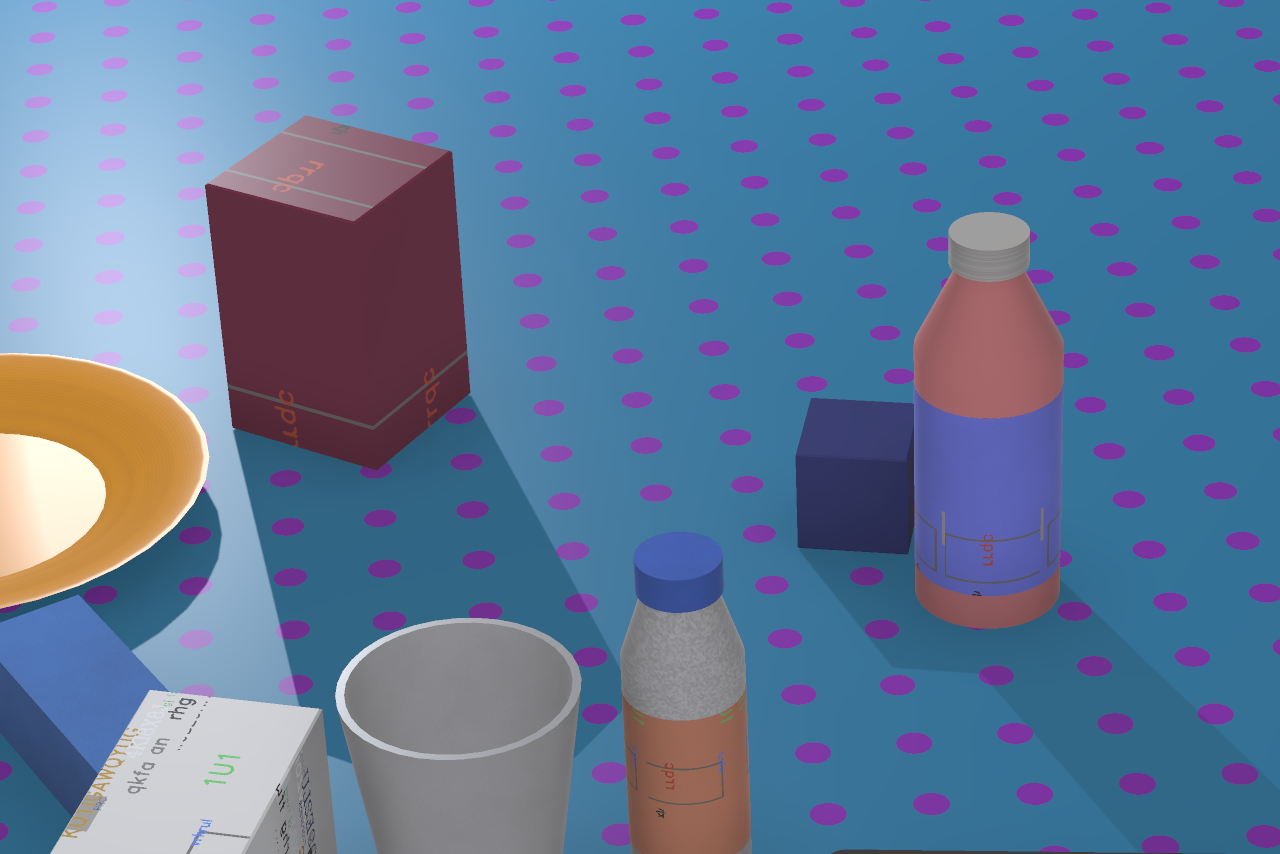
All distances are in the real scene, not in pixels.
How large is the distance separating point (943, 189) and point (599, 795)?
1.593 feet

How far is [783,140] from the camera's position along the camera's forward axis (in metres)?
1.833

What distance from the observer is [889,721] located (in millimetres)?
1425

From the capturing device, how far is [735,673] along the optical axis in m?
1.300

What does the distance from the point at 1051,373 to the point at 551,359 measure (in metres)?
0.304

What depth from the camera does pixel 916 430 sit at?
1454mm

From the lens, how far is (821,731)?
1.421 m

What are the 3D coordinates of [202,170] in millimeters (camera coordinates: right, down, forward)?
(-209, -122, 1831)

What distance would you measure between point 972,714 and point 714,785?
0.149 metres

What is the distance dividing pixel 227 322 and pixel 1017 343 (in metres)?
0.359

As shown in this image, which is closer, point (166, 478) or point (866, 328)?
point (166, 478)

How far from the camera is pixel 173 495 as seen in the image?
1.553 meters

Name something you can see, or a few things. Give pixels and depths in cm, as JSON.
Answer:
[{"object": "cube", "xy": [856, 476], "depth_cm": 150.5}, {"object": "box", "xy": [339, 290], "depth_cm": 155.2}]

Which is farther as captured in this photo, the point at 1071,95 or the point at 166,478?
the point at 1071,95

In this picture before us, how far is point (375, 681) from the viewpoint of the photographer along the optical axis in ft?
4.346

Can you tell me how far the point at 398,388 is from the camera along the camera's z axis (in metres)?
1.589

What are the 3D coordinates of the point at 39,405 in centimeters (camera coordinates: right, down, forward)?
(-25.5, -0.9, 162.9)

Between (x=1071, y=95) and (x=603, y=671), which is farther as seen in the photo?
(x=1071, y=95)
